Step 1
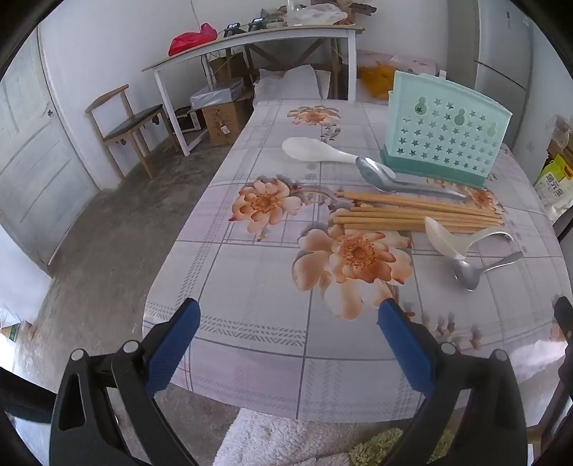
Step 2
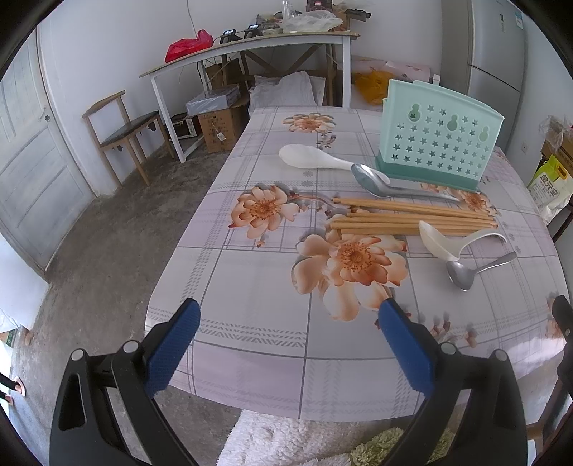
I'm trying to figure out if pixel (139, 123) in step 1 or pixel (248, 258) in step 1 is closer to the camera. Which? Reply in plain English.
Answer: Pixel (139, 123) in step 1 and pixel (248, 258) in step 1 differ in depth, and the closer of them is pixel (248, 258) in step 1.
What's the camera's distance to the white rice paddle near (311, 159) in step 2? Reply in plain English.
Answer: The z-distance from the camera to the white rice paddle near (311, 159) in step 2 is 343mm.
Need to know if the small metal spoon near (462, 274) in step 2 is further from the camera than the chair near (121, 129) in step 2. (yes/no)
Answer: no
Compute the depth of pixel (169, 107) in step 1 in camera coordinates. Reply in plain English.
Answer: Pixel (169, 107) in step 1 sits 1125mm from the camera.
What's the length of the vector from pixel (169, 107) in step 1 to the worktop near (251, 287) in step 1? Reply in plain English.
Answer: The distance separating pixel (169, 107) in step 1 and the worktop near (251, 287) in step 1 is roughly 1518mm.
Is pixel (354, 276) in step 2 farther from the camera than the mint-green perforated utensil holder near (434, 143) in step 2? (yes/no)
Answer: no
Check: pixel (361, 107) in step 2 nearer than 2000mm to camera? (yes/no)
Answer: yes
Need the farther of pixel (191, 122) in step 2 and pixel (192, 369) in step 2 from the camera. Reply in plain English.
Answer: Of the pair pixel (191, 122) in step 2 and pixel (192, 369) in step 2, the one farther out is pixel (191, 122) in step 2.
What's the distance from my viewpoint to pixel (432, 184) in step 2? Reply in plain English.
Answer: From the lens, pixel (432, 184) in step 2 is about 294mm away.
